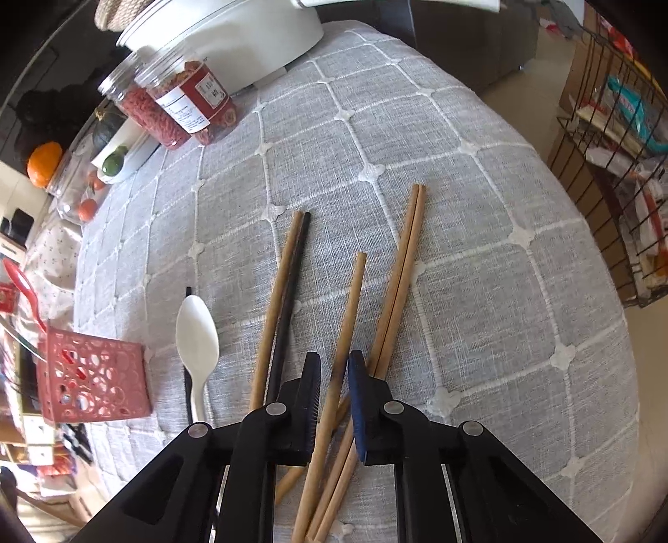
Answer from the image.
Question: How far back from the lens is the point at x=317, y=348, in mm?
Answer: 137 millimetres

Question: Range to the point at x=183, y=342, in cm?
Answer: 14.9 centimetres

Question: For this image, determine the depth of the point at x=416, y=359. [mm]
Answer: 120 millimetres

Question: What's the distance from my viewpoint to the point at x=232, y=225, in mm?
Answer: 175 millimetres

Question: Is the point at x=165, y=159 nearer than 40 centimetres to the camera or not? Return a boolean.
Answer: true

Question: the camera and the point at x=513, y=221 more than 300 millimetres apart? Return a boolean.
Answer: false

